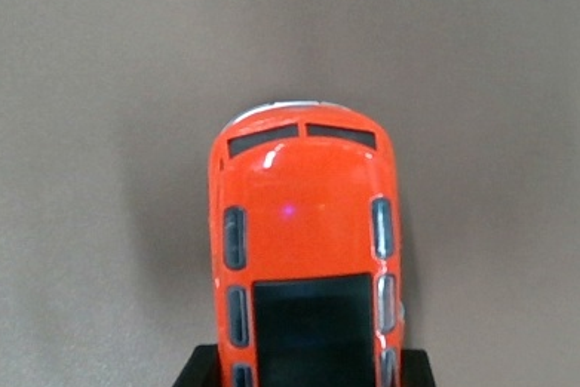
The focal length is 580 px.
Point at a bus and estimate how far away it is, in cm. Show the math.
Pixel: (304, 181)
Opposite edges: (217, 316), (403, 309)
Size in pixels = √((403 - 217)² + (316 - 309)²) = 186 px
Real size ≈ 4.8 cm
Distance = focal length · real size / size in pixels = 580 · 4.8 / 186 = 15.0 cm
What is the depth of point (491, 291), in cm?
19.5
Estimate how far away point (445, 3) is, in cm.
19.1
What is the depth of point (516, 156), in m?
0.196
